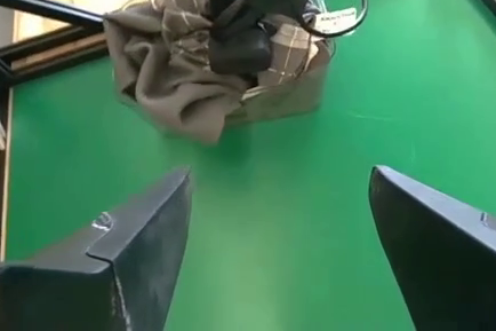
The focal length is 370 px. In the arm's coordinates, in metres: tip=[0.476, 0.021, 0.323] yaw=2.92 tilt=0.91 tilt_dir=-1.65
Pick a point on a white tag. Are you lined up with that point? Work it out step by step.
White tag: at (340, 21)
Where the gripper would land, going straight down: (321, 302)
Offset right in the picture: about 0.044 m
Offset up in the picture: about 0.251 m
Picture right, in the arm's axes = (cos(yaw), sin(yaw)) = (cos(2.92), sin(2.92)) = (-0.976, 0.220)
Picture up, in the arm's axes = (-sin(yaw), cos(yaw)) = (-0.220, -0.976)
Move = offset right * picture right + offset up * picture up = 0.044 * (-0.976, 0.220) + 0.251 * (-0.220, -0.976) = (-0.098, -0.235) m
Goal = tip + move = (0.476, 0.021) + (-0.098, -0.235) = (0.378, -0.214) m
Length of the move = sqrt((-0.098)^2 + (-0.235)^2) = 0.255 m
Lined up (within 0.02 m)? 0.255 >= 0.02, so no
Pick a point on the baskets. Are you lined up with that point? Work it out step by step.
Baskets: at (293, 97)
Where the gripper would land, going straight down: (321, 302)
Offset right in the picture: about -0.015 m
Offset up in the picture: about 0.221 m
Picture right, in the arm's axes = (cos(yaw), sin(yaw)) = (cos(2.92), sin(2.92)) = (-0.976, 0.220)
Picture up, in the arm's axes = (-sin(yaw), cos(yaw)) = (-0.220, -0.976)
Move = offset right * picture right + offset up * picture up = -0.015 * (-0.976, 0.220) + 0.221 * (-0.220, -0.976) = (-0.034, -0.219) m
Goal = tip + move = (0.476, 0.021) + (-0.034, -0.219) = (0.442, -0.198) m
Length of the move = sqrt((-0.034)^2 + (-0.219)^2) = 0.222 m
Lined up (within 0.02 m)? 0.222 >= 0.02, so no
